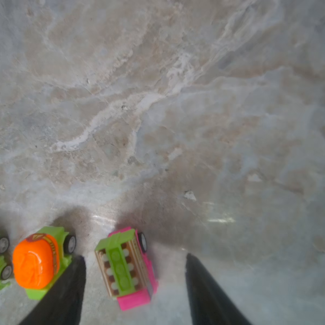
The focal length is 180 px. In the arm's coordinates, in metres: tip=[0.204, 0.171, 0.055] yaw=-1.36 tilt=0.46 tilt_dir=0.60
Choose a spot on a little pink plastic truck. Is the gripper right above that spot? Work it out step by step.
Little pink plastic truck: pixel (125, 270)
Going straight down, the gripper lands at: (137, 252)
Gap right in the picture ≈ -0.006 m
Gap up in the picture ≈ -0.010 m
Picture right, in the arm's axes = (cos(yaw), sin(yaw)) = (cos(-1.36), sin(-1.36)) = (0.209, -0.978)
Picture up, in the arm's axes = (-sin(yaw), cos(yaw)) = (0.978, 0.209)
Move = gap right × picture right + gap up × picture up = -0.006 × (0.209, -0.978) + (-0.010) × (0.978, 0.209) = (-0.011, 0.004) m
New position = tip + move = (0.204, 0.171) + (-0.011, 0.004) = (0.193, 0.175) m
Distance to move = √((-0.011)² + 0.004²) = 0.012 m
Lined up (within 0.02 m)? 0.012 < 0.02, so yes
